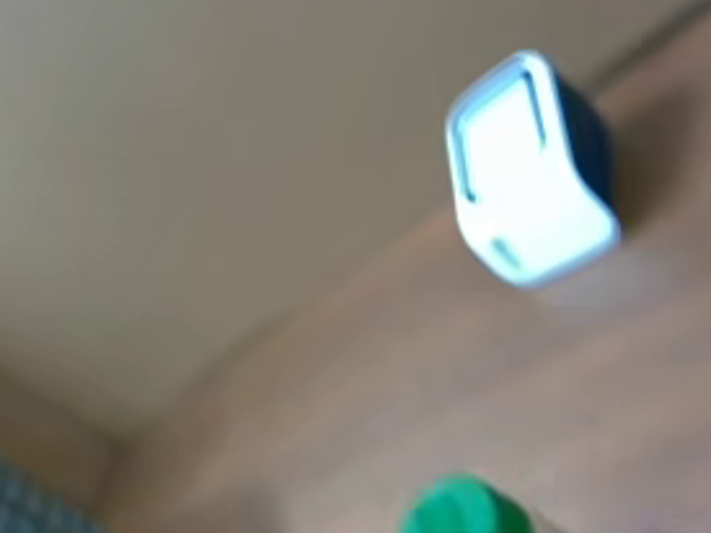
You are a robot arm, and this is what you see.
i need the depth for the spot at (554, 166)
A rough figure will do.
53 cm
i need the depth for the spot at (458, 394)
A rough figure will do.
59 cm
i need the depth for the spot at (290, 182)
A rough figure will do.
78 cm
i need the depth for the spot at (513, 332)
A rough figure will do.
58 cm
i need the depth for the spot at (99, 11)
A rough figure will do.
67 cm
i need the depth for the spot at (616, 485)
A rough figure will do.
44 cm
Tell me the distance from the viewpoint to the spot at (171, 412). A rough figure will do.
105 cm
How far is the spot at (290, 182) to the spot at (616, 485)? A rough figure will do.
43 cm
